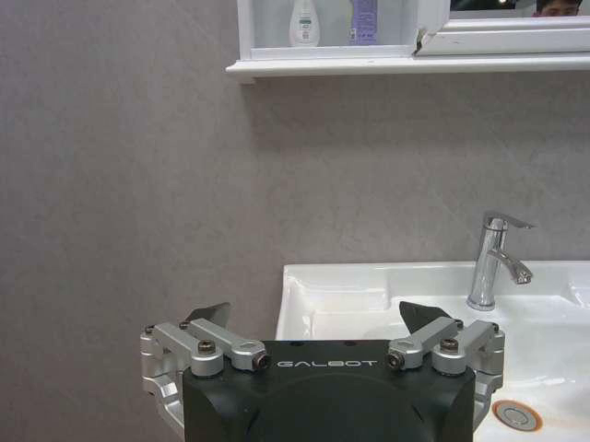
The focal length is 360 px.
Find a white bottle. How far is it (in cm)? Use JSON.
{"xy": [304, 31], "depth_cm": 58.1}
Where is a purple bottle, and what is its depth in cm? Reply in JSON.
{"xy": [363, 27], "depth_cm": 57.8}
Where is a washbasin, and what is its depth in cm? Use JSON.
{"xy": [333, 301], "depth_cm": 72.4}
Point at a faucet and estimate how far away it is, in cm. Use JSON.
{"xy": [492, 253], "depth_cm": 66.5}
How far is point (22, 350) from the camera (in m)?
0.856
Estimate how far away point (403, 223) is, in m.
0.755
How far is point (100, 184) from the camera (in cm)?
74.4
